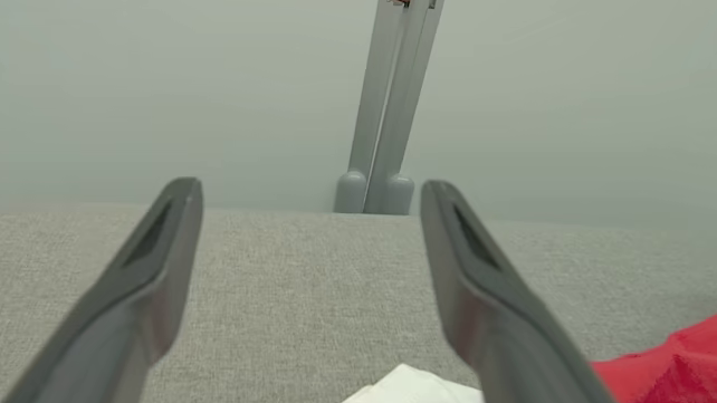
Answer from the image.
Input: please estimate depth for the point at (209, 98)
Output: The camera is 25.6 inches from the point at (209, 98).
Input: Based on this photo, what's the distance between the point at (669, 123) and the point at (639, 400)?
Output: Somewhere around 24.7 inches.
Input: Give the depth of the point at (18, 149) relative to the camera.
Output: Close to 25.2 inches.
